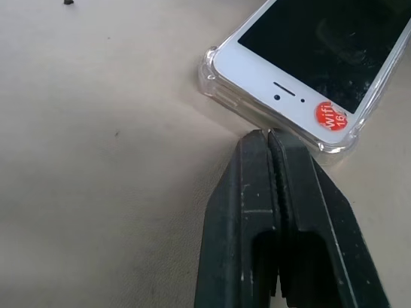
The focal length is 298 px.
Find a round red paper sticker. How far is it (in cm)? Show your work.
Position in the image: (330, 117)
Edges: (317, 106), (343, 129)
Span in the image = √((343 - 317)² + (129 - 106)²) = 35 px
Actual span ≈ 1.2 cm
Distance = focal length · actual span / span in the image = 298 · 1.2 / 35 = 10.2 cm
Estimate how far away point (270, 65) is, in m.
0.109
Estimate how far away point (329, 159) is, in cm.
10.0
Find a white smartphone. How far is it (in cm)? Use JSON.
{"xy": [332, 29], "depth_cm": 12.0}
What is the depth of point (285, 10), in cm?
12.1
